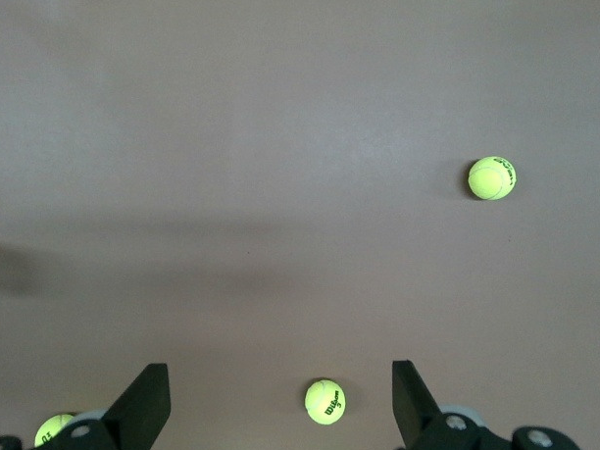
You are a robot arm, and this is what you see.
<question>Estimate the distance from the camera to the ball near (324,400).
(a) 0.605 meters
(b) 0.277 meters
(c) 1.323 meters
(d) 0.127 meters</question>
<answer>a</answer>
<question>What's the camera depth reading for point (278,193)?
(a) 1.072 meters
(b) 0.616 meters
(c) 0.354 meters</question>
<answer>b</answer>
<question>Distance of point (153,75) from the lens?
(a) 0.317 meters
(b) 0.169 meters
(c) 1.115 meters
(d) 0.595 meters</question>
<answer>d</answer>
